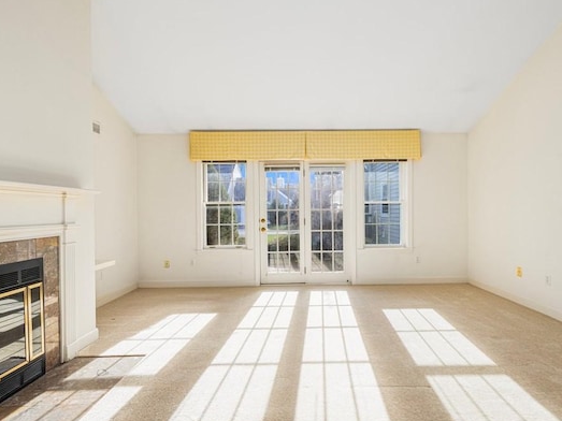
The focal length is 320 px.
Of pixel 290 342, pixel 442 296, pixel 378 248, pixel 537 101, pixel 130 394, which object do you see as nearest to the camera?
pixel 130 394

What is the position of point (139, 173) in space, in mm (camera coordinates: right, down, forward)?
(-2107, -551, 4938)

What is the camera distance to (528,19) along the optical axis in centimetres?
293

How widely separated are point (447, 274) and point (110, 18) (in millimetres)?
5215

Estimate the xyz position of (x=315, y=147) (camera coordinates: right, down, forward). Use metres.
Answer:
(0.53, -0.93, 4.69)

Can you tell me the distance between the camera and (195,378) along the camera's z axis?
84.7 inches

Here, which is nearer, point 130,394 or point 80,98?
point 130,394

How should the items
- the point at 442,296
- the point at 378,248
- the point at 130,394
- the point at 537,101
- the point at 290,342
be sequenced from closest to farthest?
the point at 130,394, the point at 290,342, the point at 537,101, the point at 442,296, the point at 378,248

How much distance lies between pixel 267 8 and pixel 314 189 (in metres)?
2.57

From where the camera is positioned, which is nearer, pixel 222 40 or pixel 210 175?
pixel 222 40

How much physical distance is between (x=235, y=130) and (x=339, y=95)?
64.8 inches

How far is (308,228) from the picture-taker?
4905 mm

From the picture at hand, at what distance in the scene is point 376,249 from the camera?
187 inches

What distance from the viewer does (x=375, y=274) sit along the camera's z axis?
4.73m

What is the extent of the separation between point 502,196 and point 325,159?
242 centimetres

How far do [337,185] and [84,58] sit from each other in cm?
342

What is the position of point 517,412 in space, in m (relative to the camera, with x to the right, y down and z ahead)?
(1.30, 1.11, 1.62)

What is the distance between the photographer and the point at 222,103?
423cm

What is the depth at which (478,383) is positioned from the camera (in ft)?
6.28

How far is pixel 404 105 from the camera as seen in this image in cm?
416

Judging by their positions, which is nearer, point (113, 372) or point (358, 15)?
point (113, 372)

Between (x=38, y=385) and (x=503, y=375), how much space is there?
10.1ft

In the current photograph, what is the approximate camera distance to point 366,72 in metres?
3.64
